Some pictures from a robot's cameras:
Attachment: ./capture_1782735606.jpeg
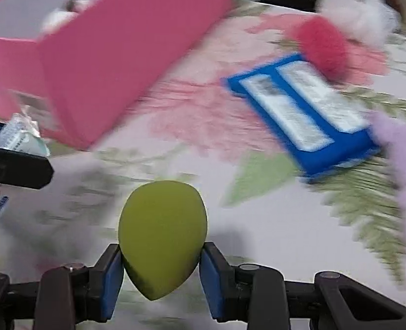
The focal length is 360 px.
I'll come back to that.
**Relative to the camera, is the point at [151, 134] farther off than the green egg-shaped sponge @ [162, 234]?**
Yes

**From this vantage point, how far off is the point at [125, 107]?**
31.8 centimeters

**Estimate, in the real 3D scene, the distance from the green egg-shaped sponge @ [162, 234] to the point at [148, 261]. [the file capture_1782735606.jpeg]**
1.1 centimeters

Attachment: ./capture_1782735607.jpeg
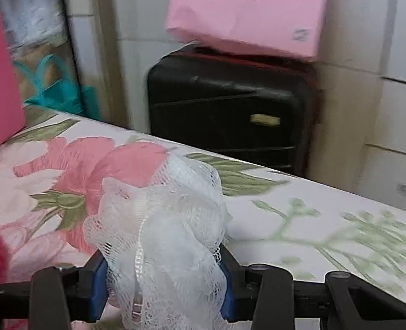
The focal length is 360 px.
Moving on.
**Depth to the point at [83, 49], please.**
118.0 centimeters

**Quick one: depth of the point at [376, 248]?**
19.9 centimeters

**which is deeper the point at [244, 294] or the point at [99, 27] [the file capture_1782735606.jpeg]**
The point at [99, 27]

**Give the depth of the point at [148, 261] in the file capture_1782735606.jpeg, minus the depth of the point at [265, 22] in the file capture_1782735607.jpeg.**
-52.7 centimeters

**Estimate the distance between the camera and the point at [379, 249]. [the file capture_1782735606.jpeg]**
20.4 centimeters

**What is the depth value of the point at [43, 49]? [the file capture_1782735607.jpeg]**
110.7 centimeters

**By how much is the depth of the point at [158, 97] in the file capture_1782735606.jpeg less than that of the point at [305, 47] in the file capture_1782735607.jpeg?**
30.3 centimeters

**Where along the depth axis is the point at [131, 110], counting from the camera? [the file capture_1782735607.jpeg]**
112.2 centimeters

